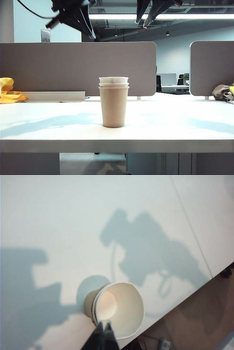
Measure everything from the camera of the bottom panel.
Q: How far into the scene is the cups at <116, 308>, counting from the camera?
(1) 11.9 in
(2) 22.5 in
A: (1) 11.9 in
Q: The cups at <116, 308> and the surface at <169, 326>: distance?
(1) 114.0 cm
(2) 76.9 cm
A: (1) 114.0 cm
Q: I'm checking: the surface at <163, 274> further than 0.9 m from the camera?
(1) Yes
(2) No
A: (2) No
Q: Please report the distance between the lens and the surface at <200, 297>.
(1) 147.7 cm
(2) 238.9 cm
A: (1) 147.7 cm
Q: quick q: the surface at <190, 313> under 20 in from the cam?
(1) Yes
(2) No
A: (2) No
